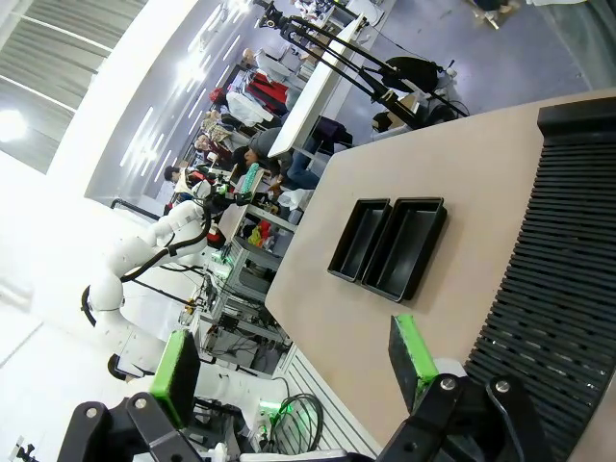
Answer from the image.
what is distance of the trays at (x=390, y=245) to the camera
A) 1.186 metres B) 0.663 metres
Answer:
B
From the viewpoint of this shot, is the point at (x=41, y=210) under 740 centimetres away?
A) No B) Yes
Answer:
B
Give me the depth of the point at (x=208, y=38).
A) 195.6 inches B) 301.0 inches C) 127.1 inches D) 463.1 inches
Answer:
A
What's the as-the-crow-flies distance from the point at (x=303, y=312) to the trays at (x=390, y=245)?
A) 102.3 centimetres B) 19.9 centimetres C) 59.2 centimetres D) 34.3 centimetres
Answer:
D
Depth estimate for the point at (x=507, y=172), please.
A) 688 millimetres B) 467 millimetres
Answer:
B
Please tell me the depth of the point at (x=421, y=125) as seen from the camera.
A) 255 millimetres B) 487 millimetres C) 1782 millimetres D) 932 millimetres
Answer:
C
